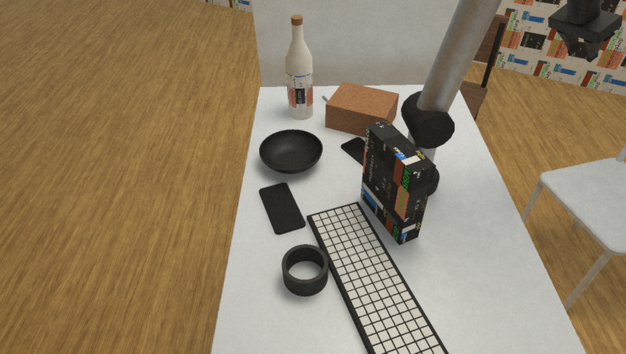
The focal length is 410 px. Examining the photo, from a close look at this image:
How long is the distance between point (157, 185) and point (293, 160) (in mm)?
1567

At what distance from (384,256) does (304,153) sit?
39.4 centimetres

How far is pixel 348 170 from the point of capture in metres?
1.07

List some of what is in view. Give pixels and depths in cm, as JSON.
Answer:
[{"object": "bottle", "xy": [299, 74], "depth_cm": 113.5}, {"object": "keyboard", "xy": [373, 285], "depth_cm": 81.0}, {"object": "box", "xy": [359, 108], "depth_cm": 113.8}, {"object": "phone", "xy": [281, 209], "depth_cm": 96.9}]

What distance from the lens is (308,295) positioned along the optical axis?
807 mm

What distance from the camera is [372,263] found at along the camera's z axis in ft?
2.78

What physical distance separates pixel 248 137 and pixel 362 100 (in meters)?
1.66

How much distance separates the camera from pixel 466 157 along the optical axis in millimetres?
1104

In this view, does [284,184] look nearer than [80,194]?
Yes

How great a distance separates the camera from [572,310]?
1787mm

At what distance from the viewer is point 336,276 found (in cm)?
82.5

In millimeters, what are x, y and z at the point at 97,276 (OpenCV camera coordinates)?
(-1035, 479, 1957)

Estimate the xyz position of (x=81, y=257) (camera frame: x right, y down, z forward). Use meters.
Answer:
(-1.156, 0.404, 2.040)

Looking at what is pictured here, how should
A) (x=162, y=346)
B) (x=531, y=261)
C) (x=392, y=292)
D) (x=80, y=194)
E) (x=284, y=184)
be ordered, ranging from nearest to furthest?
(x=392, y=292) → (x=531, y=261) → (x=284, y=184) → (x=162, y=346) → (x=80, y=194)

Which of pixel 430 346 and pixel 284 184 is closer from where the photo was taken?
pixel 430 346

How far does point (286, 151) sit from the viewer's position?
1129mm

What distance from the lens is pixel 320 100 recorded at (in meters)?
1.32

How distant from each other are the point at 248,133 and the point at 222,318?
207.0 centimetres
